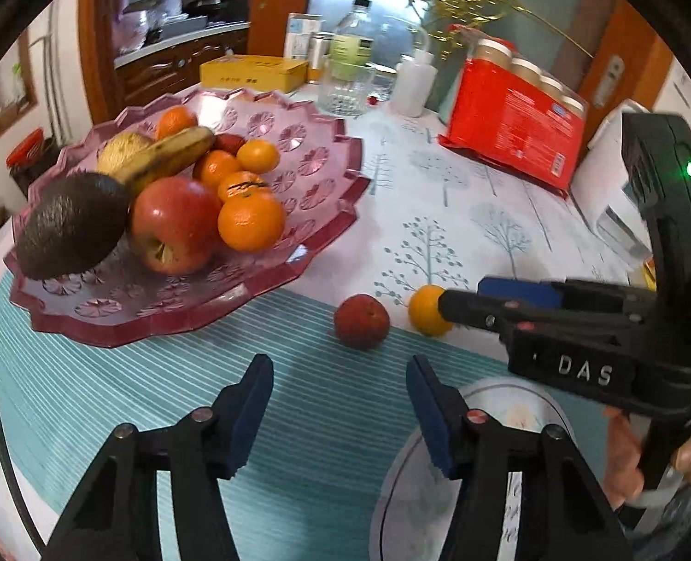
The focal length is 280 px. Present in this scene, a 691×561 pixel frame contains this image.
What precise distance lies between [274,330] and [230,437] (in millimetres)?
109

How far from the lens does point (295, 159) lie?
222mm

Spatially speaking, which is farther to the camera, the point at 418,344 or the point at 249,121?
the point at 249,121

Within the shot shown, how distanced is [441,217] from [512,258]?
9.3 centimetres

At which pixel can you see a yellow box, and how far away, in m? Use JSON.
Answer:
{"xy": [253, 72], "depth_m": 0.371}

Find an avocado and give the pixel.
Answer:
[73, 226]

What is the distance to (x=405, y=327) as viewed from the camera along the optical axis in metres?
0.195

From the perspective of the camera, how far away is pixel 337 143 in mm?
199

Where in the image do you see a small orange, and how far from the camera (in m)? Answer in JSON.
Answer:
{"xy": [425, 309], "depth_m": 0.179}

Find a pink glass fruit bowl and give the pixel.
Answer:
(319, 235)

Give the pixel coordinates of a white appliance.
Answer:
[614, 180]

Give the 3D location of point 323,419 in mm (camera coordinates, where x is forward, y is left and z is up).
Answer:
(149, 12, -80)

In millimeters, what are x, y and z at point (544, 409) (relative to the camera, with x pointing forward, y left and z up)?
(177, -170, -107)

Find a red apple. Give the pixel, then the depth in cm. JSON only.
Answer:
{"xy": [174, 226], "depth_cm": 13.5}

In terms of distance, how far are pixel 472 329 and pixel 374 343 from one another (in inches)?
3.62

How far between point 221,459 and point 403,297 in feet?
0.563

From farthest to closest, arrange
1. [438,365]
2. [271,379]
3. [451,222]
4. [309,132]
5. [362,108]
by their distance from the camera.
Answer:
[362,108] → [451,222] → [309,132] → [438,365] → [271,379]

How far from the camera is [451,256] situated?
248 mm

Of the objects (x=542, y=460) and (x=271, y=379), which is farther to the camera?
(x=271, y=379)

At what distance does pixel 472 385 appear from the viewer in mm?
179

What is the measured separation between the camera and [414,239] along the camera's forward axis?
24.8cm

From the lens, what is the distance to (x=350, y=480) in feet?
0.431

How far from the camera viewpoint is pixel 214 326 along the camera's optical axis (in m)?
0.166
